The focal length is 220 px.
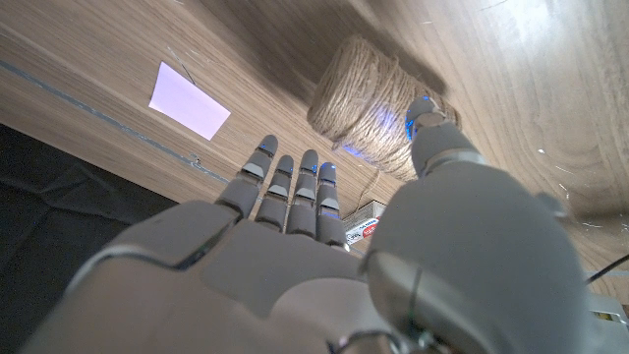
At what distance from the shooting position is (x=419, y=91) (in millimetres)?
150

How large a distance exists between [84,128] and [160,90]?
9.75 inches

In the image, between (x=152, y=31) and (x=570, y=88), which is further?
(x=152, y=31)

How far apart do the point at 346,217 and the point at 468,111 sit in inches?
10.62

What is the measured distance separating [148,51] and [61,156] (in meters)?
0.481

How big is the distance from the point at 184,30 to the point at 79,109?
0.281 meters

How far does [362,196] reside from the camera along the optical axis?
1.151 ft

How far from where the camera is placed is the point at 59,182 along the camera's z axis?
1.543ft

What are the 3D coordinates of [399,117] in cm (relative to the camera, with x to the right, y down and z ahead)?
(5.4, -4.1, 14.4)

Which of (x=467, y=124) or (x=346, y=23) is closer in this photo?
(x=346, y=23)

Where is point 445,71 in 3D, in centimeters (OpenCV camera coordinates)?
(10.0, -8.2, 17.2)

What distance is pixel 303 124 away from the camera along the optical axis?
252 mm

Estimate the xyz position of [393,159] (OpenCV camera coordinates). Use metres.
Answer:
(0.056, -0.017, 0.161)

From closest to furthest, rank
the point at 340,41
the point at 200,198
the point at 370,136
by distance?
the point at 370,136, the point at 340,41, the point at 200,198

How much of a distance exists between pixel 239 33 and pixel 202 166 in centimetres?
26.5

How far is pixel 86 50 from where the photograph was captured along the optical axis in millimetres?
235

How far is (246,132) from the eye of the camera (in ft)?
0.937

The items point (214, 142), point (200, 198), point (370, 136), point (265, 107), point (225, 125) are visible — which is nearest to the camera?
point (370, 136)

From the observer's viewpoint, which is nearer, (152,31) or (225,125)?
(152,31)

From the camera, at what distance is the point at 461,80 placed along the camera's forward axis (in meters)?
0.175

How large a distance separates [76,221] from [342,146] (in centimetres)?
62.4

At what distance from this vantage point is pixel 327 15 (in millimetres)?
159

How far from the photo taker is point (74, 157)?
1.615ft
